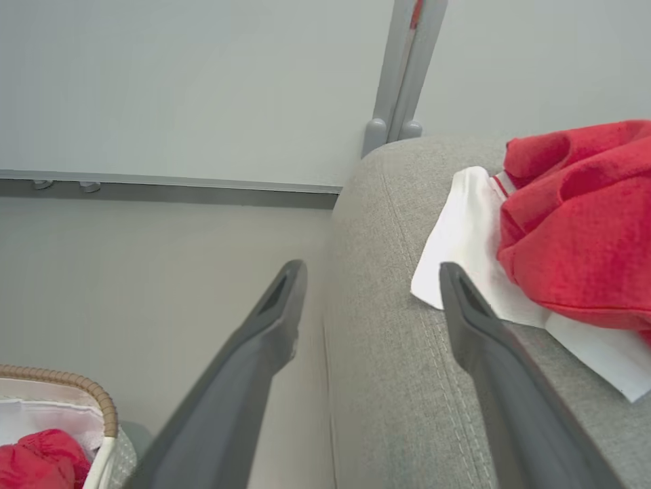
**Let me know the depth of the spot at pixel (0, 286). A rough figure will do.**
0.57 meters

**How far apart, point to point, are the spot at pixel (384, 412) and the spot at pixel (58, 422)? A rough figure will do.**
0.37 meters

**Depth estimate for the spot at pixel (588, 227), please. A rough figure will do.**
0.15 meters

